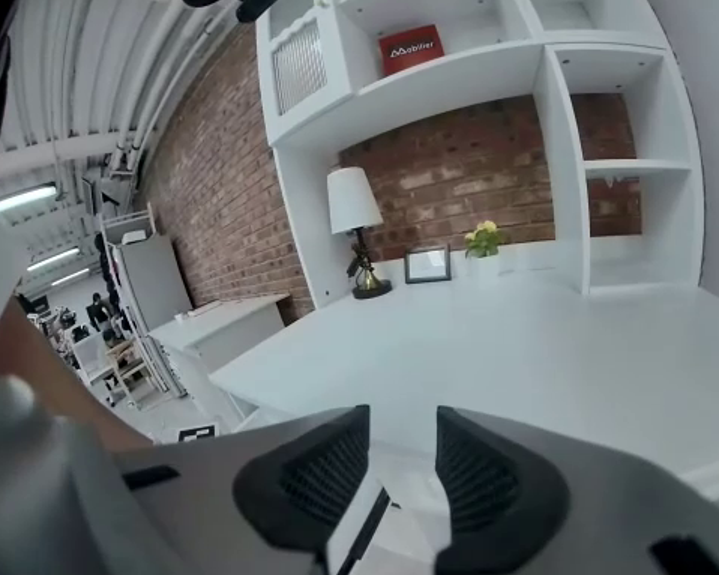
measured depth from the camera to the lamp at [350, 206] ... 62.0 cm
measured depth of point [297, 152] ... 67.0 cm
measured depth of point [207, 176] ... 140.5 cm
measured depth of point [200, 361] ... 89.0 cm
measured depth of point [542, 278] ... 45.2 cm
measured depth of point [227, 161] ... 123.7 cm
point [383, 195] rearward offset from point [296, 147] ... 14.0 cm
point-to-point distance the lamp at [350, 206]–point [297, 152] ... 27.1 cm
